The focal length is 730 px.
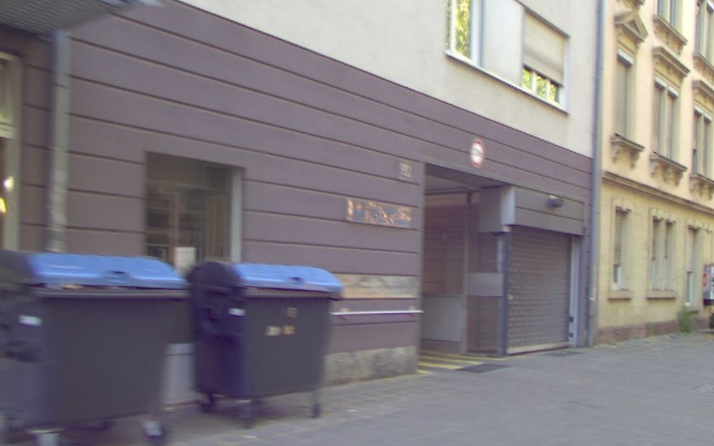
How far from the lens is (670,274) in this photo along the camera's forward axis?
66.8 ft

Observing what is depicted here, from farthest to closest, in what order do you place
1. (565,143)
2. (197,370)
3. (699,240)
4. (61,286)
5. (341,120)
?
(699,240) > (565,143) > (341,120) > (197,370) > (61,286)

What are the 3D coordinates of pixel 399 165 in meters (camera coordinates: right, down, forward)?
(0.57, -0.75, 10.09)

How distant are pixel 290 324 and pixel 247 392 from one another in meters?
0.73

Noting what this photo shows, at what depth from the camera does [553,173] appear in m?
14.0

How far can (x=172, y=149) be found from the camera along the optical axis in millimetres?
7140

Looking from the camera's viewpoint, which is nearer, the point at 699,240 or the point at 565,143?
the point at 565,143

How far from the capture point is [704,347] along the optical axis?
604 inches

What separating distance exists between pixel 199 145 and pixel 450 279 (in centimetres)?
1065

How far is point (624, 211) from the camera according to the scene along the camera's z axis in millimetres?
17586

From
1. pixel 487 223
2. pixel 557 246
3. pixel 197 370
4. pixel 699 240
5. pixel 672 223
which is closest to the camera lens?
pixel 197 370

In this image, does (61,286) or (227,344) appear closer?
(61,286)

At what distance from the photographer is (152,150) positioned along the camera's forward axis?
7.12 meters

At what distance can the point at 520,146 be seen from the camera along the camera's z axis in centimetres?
1288

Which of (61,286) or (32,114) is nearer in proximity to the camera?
(61,286)

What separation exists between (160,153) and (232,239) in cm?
126

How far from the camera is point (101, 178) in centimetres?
653

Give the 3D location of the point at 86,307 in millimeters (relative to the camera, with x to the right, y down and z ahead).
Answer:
(-1920, 577, 5151)

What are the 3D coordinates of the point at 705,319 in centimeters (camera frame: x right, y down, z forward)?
(1050, 281, 2214)

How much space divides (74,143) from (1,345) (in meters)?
1.87

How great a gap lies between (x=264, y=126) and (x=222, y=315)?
7.76ft

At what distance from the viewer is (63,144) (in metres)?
6.15

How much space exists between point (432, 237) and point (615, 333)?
15.2 ft
